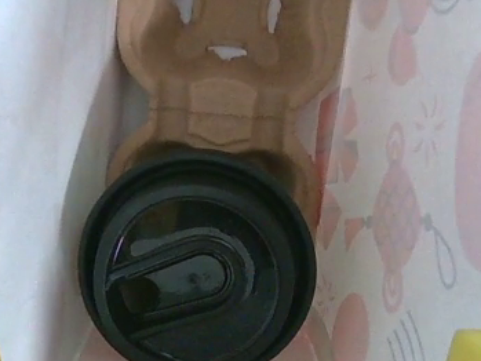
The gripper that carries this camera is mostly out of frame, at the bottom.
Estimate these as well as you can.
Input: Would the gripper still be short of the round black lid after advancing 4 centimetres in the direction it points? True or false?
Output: True
